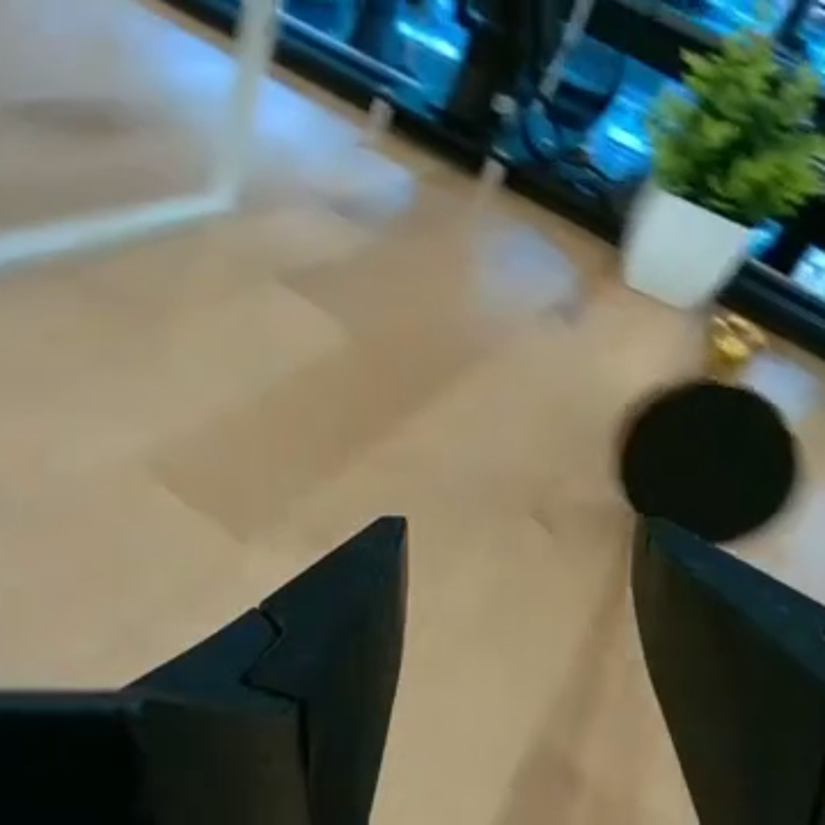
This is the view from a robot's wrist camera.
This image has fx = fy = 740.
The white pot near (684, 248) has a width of 73 millimeters.
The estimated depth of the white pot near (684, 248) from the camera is 479 millimeters.
